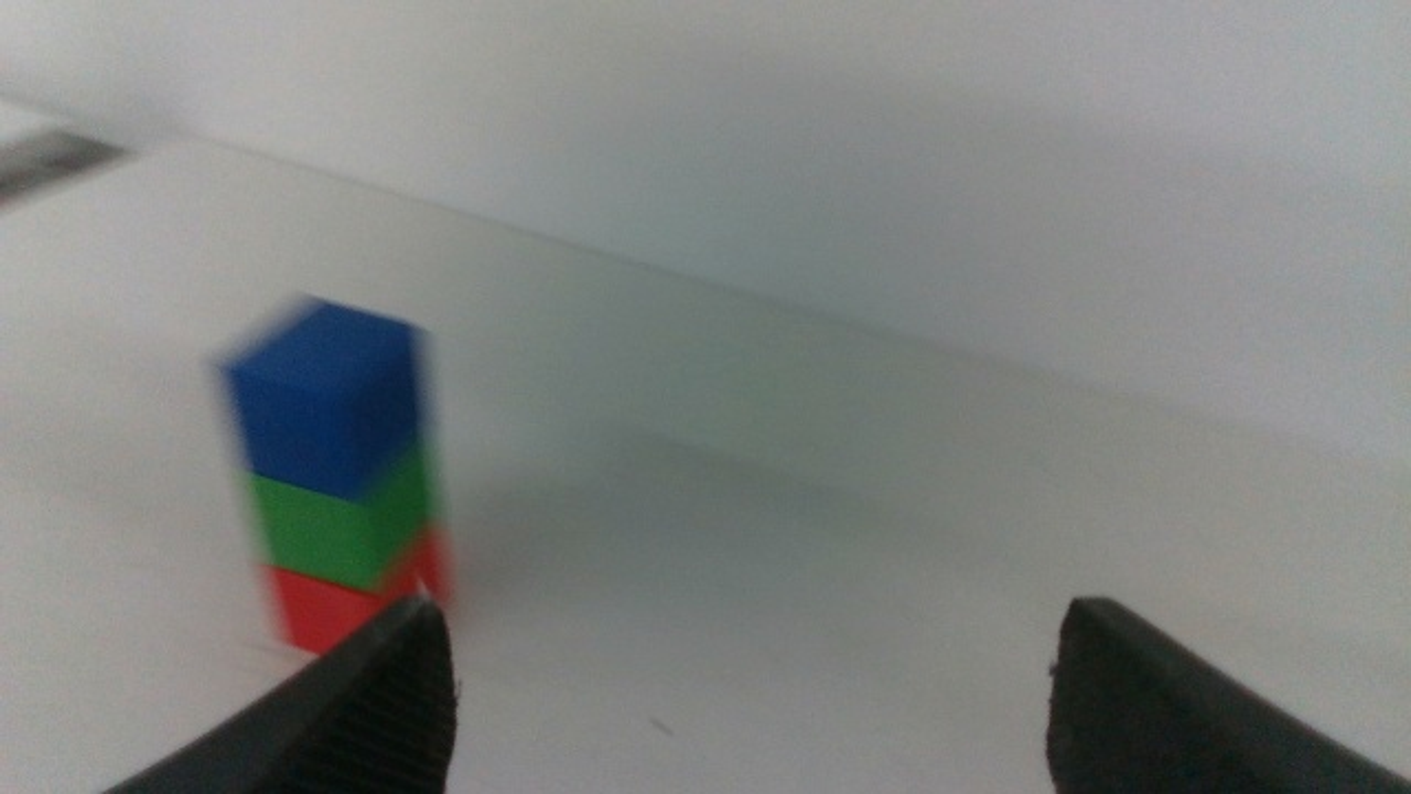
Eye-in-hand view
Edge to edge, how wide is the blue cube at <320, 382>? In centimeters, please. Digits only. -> 7
